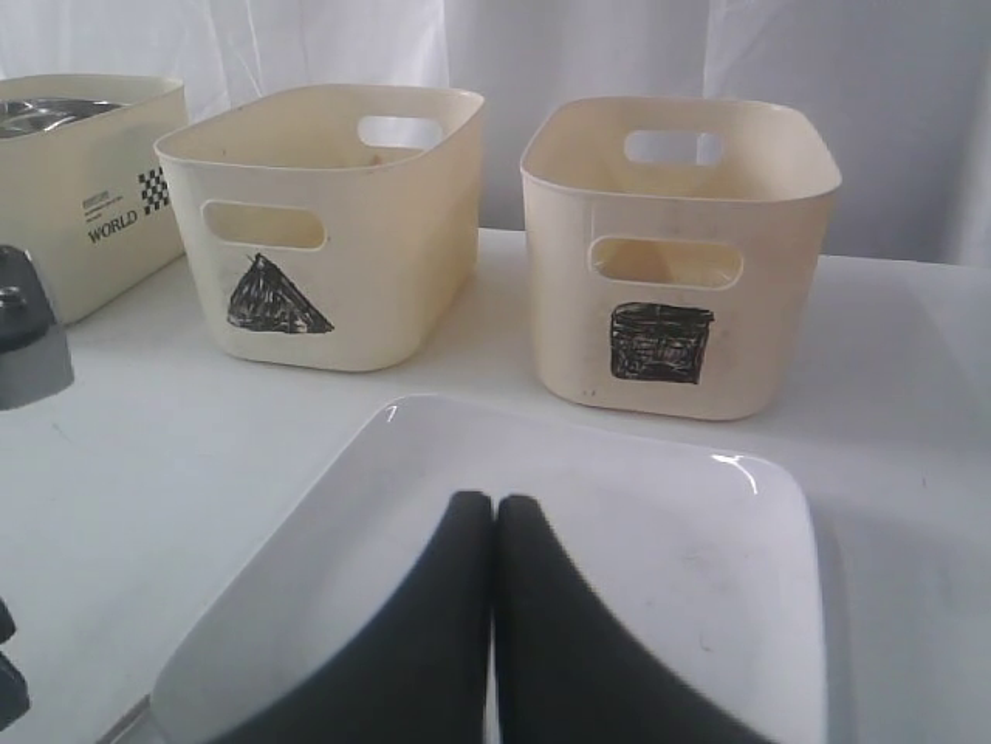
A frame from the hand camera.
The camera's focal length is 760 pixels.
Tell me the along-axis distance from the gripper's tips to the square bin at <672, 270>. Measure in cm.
about 34.9 cm
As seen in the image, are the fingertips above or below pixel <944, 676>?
above
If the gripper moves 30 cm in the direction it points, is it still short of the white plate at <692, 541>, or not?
nope
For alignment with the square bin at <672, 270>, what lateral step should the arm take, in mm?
113 mm right
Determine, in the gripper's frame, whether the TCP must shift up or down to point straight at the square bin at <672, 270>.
down
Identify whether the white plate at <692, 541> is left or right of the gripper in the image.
right
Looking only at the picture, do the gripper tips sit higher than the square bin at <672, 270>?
nope
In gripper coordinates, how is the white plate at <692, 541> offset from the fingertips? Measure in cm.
9.7 cm right / 14.3 cm down / 20.6 cm forward
